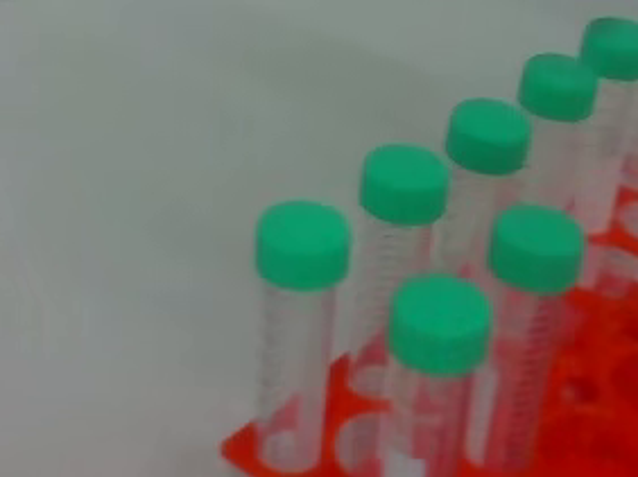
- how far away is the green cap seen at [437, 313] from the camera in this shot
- That's 28.1 centimeters.
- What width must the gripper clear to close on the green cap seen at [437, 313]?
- It's about 2.0 centimeters across.
